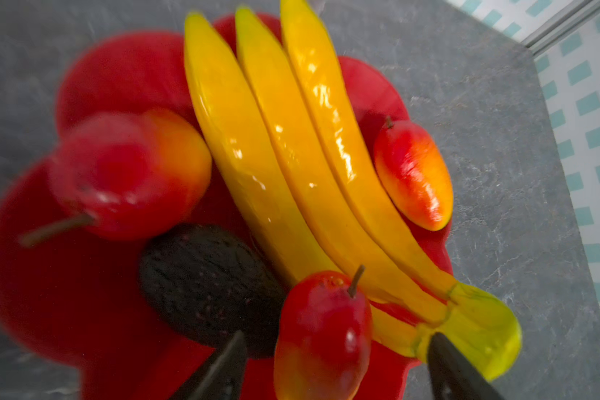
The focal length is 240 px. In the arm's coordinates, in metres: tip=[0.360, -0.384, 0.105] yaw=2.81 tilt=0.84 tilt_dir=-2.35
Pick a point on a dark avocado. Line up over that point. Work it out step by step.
Dark avocado: pixel (210, 286)
Going straight down, the gripper lands at: (274, 321)
Gap right in the picture: about -0.044 m
Gap up in the picture: about 0.023 m
Picture right, in the arm's axes = (cos(yaw), sin(yaw)) = (cos(2.81), sin(2.81)) = (-0.946, 0.326)
Picture up, in the arm's axes = (-sin(yaw), cos(yaw)) = (-0.326, -0.946)
Move = gap right * picture right + gap up * picture up = -0.044 * (-0.946, 0.326) + 0.023 * (-0.326, -0.946) = (0.034, -0.036) m
Goal = tip + move = (0.360, -0.384) + (0.034, -0.036) = (0.394, -0.420) m
Length of the move = sqrt(0.034^2 + (-0.036)^2) = 0.050 m
Lined up already (within 0.02 m)? 0.050 >= 0.02, so no
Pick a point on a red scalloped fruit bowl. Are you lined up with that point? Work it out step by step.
Red scalloped fruit bowl: pixel (66, 301)
Going straight down, the gripper lands at: (274, 321)
Gap right in the picture: about -0.097 m
Gap up in the picture: about 0.017 m
Picture right, in the arm's axes = (cos(yaw), sin(yaw)) = (cos(2.81), sin(2.81)) = (-0.946, 0.326)
Picture up, in the arm's axes = (-sin(yaw), cos(yaw)) = (-0.326, -0.946)
Move = gap right * picture right + gap up * picture up = -0.097 * (-0.946, 0.326) + 0.017 * (-0.326, -0.946) = (0.086, -0.048) m
Goal = tip + move = (0.360, -0.384) + (0.086, -0.048) = (0.446, -0.432) m
Length of the move = sqrt(0.086^2 + (-0.048)^2) = 0.098 m
Lined up (within 0.02 m)? 0.098 >= 0.02, so no
